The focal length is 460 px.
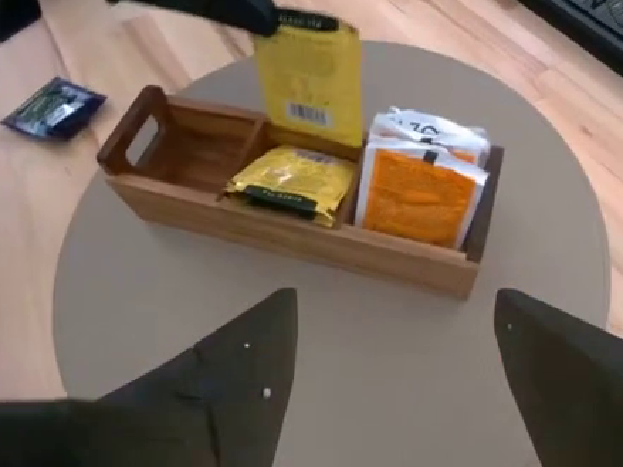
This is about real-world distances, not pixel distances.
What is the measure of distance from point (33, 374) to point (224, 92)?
0.821 feet

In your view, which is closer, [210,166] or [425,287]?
[425,287]

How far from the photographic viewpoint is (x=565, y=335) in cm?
7.5

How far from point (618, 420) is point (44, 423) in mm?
69

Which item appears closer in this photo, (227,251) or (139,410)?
(139,410)

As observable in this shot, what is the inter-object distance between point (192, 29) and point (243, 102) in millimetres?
122

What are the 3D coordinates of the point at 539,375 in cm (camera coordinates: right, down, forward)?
(4.3, 2.7, 8.2)

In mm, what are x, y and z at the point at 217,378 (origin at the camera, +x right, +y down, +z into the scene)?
(-13, 20, 65)

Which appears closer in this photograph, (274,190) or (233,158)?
(274,190)

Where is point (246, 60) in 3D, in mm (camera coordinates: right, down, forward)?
(-57, -155, 418)

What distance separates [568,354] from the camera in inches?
2.85

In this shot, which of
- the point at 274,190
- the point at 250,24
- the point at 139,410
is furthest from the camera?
the point at 274,190

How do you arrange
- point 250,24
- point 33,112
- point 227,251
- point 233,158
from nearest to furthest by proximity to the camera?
point 250,24 < point 227,251 < point 233,158 < point 33,112

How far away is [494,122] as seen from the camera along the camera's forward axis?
34.1 centimetres

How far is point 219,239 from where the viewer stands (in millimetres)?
330

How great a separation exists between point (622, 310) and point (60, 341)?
35.4cm

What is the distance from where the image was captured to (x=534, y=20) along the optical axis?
1.277ft

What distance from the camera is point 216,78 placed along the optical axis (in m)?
0.411

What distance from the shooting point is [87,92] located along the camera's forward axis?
1.377ft

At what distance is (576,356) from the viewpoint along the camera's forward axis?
70 mm

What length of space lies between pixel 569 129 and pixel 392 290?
188 millimetres

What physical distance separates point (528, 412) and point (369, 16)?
415 mm

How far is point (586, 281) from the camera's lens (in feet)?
0.886
